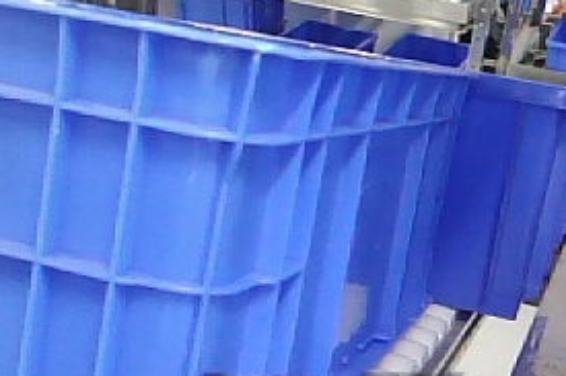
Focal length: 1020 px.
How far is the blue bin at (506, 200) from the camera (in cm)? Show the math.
True span ≈ 16.4 cm
Opposite edges: (479, 308), (536, 83)
Span in pixels = sqrt((536 - 479)^2 + (308 - 83)^2) = 232 px
Depth = focal length * true span / span in pixels = 1020 * 16.4 / 232 = 72.1 cm
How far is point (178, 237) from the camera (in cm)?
31.0
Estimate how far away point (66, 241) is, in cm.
31.8
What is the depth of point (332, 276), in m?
0.416
